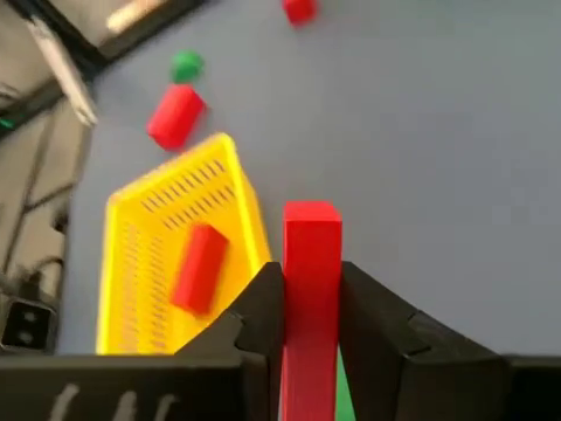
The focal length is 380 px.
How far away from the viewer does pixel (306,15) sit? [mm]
389

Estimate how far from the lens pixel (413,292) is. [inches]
8

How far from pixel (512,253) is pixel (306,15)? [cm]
31

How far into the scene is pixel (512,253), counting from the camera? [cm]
20

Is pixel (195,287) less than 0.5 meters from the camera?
yes

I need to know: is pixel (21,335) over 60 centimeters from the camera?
no

